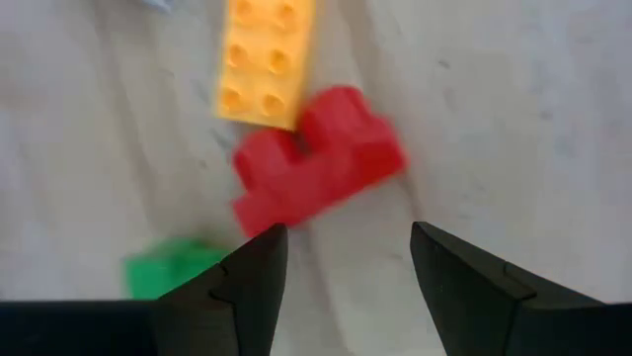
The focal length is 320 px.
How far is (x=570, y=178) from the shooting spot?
0.124 meters

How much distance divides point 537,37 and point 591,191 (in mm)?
63

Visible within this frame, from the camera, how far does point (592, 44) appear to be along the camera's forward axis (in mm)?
118

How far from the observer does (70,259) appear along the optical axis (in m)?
0.164

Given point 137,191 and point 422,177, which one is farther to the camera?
point 137,191

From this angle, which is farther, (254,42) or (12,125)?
(12,125)

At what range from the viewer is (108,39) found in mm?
146

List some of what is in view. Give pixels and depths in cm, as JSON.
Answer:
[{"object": "red brick", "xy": [316, 158], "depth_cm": 11.8}, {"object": "yellow brick", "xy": [265, 60], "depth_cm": 11.7}]

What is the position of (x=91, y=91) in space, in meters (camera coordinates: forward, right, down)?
(0.151, -0.108, -0.043)

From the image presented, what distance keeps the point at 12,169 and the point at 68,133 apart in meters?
0.039

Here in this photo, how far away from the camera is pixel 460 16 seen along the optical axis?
0.123 metres

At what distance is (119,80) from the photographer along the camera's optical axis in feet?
0.485

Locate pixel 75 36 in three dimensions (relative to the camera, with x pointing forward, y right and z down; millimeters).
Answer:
(148, -114, -68)

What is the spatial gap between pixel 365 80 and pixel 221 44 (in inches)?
2.55

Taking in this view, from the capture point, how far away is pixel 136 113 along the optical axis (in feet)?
0.488

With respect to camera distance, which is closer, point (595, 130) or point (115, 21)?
point (595, 130)

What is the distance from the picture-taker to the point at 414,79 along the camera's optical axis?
0.423 ft

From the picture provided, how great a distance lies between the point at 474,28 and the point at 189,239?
0.502ft
